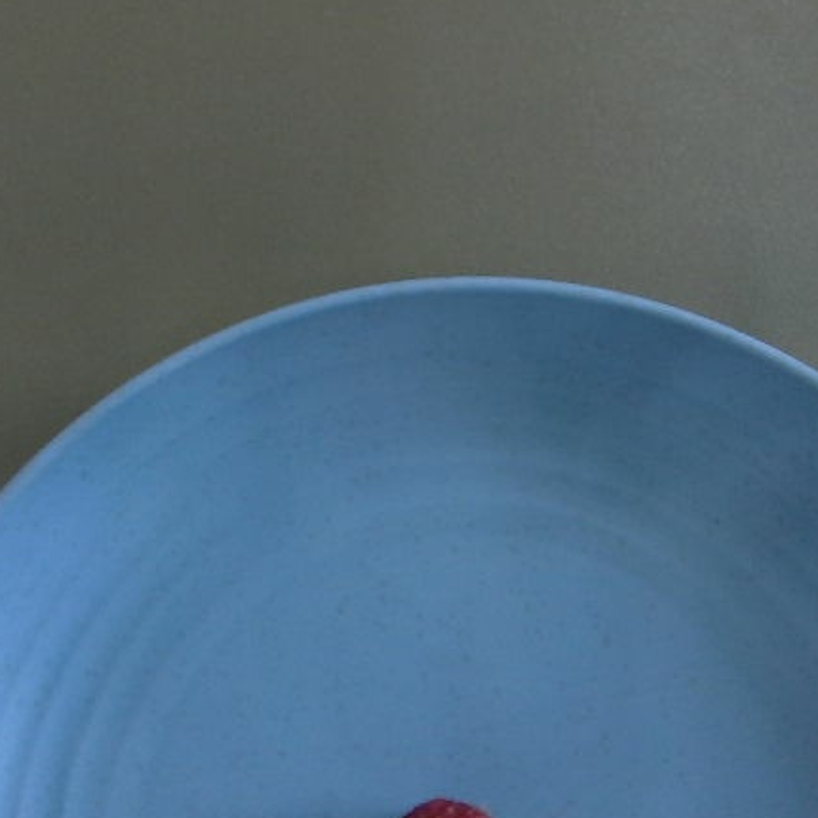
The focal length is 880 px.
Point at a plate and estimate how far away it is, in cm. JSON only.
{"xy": [550, 554], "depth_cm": 18.1}
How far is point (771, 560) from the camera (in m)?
0.172
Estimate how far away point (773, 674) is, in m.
0.172
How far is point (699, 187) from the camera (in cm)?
19.9
